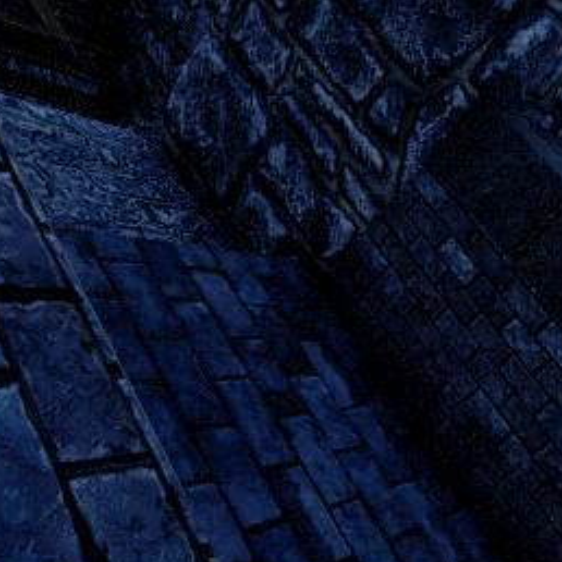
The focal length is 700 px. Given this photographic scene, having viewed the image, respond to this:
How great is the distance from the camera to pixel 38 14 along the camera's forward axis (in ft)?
20.9

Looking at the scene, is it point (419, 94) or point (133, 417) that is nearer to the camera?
point (133, 417)

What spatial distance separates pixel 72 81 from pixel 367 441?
785cm

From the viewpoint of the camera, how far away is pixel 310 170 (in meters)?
4.92

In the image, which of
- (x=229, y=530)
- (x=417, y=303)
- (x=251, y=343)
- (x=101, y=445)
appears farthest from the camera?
(x=417, y=303)

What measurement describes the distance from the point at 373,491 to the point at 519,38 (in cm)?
267

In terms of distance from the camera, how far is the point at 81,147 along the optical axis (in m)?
5.39

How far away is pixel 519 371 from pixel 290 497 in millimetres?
1482

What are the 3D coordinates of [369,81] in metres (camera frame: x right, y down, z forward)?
(0.61, -1.30, 4.61)

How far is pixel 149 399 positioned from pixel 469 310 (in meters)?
1.90

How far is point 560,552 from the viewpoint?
3516 millimetres

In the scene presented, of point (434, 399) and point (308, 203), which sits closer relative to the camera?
point (434, 399)

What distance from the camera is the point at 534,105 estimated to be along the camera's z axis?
4.67 metres

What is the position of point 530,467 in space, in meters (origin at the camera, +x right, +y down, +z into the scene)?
(1.40, 1.05, 3.68)

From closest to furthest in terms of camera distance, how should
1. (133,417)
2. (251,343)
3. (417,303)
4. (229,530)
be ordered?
(133,417) < (229,530) < (251,343) < (417,303)

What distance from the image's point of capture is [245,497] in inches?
121

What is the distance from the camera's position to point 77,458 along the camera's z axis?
1462 mm

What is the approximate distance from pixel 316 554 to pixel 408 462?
1078mm

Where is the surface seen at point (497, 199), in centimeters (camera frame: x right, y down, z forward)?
(128, -48, 393)

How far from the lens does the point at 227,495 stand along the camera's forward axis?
10.0 ft

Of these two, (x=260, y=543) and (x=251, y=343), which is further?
(x=251, y=343)

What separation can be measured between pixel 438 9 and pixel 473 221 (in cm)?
134

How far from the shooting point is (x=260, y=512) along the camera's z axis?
3065 mm
